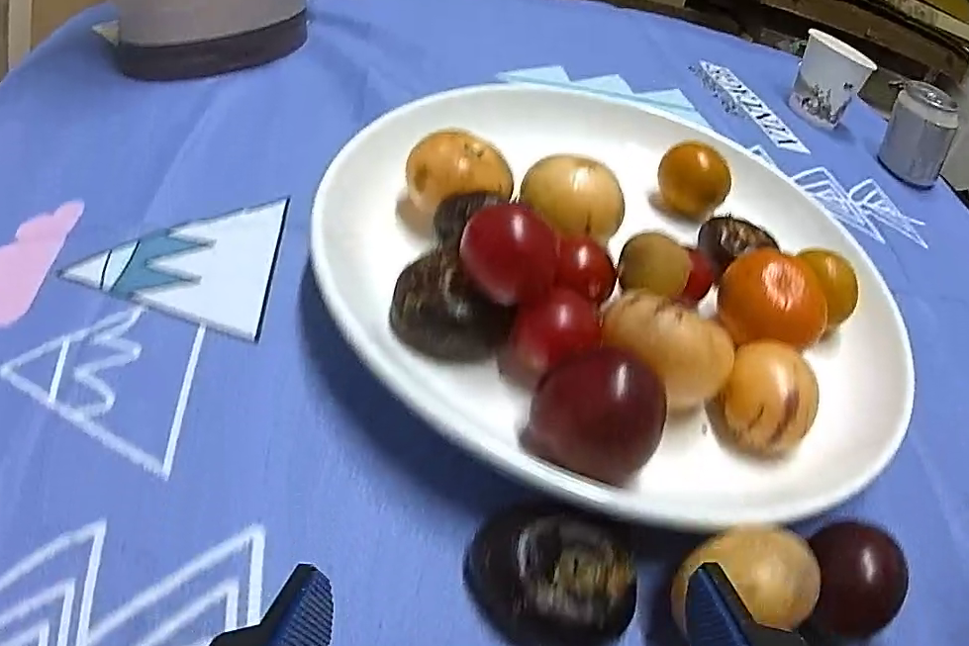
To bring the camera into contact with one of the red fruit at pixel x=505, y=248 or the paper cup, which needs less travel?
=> the red fruit
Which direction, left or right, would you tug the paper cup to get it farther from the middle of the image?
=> right
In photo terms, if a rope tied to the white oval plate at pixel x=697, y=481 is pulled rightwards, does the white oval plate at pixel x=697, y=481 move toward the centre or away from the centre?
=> away from the centre
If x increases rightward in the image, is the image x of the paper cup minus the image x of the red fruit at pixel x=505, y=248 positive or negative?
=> positive
